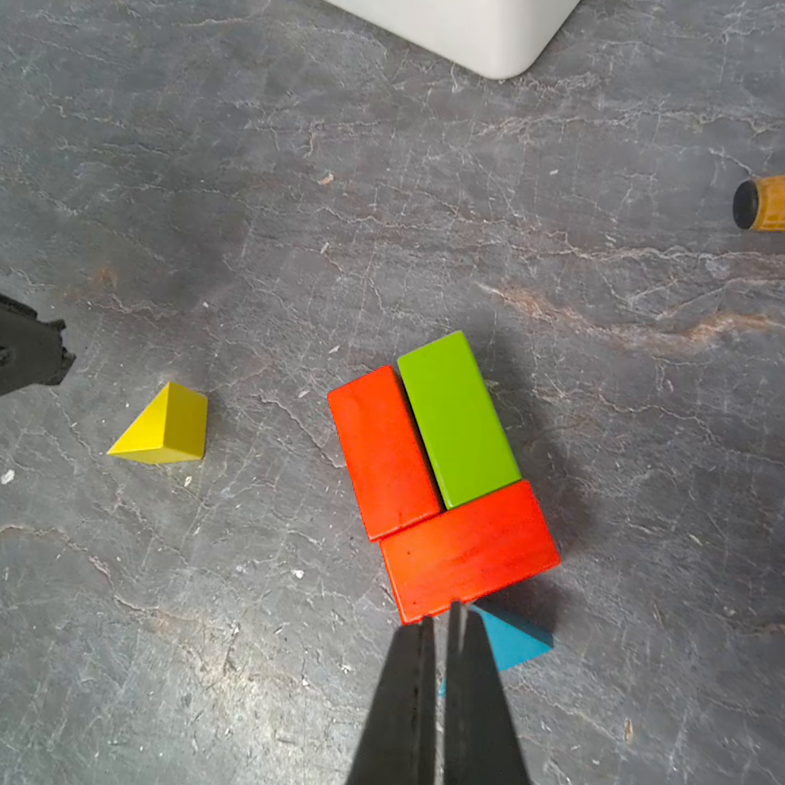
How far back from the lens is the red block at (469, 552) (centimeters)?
roughly 19.1 centimeters

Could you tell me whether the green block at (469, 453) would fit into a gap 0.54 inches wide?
no

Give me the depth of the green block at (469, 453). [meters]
roughly 0.202 meters

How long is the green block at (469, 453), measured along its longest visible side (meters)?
roughly 0.059 meters

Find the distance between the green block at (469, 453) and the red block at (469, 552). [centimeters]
roughly 3.3 centimeters

